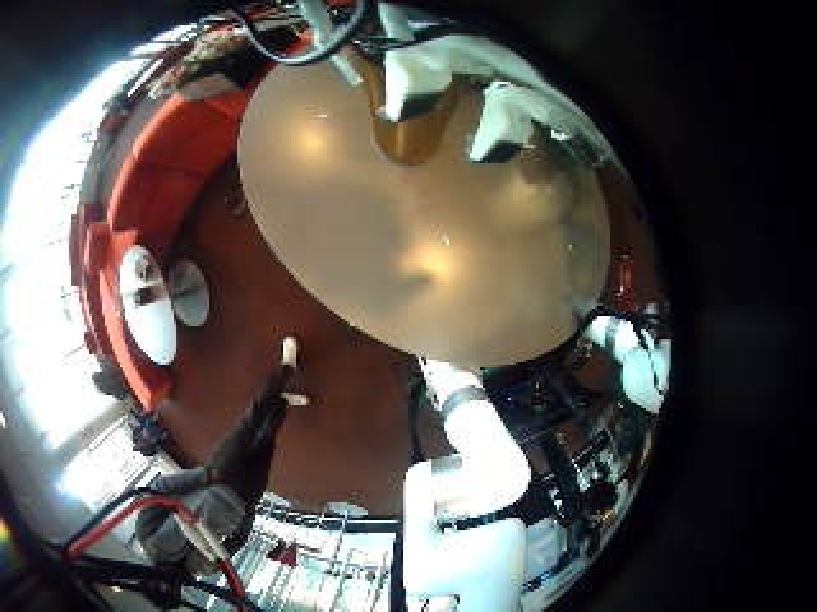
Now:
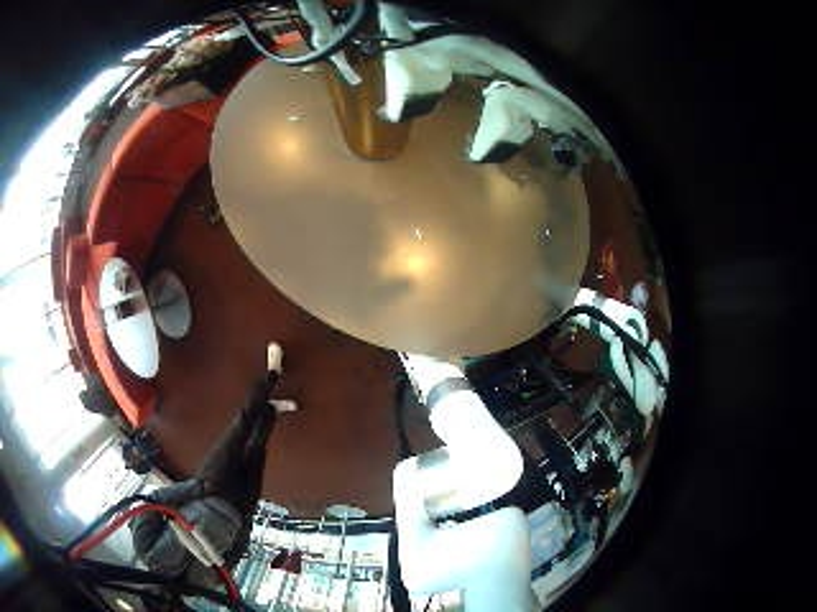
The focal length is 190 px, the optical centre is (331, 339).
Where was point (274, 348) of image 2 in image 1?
[290, 342]
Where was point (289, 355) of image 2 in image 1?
[305, 351]
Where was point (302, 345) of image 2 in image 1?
[319, 342]
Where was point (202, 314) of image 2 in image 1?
[221, 305]
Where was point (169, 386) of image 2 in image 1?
[184, 373]
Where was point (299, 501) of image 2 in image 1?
[302, 495]
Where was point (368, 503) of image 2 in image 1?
[367, 502]
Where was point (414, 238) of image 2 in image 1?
[436, 238]
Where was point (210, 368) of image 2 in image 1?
[226, 358]
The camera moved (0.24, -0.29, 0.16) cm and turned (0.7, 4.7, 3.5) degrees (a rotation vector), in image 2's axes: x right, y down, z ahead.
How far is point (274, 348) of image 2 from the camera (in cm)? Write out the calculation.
Match in image 1: (290, 342)
Lens distortion: small
With the camera's turn undone = (290, 342) rotated by (-0.7, -4.7, -3.5) degrees = (274, 347)
Parallax in y = 347 − 348 = -1 px, too small to triangulate
Estimated depth ≈ 127.9 cm
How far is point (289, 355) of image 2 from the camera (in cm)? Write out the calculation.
Match in image 1: (305, 351)
Lens distortion: small
With the camera's turn undone = (305, 351) rotated by (-0.7, -4.7, -3.5) degrees = (290, 356)
Parallax in x = 290 − 289 = 1 px, too small to triangulate
Estimated depth ≈ 133.0 cm
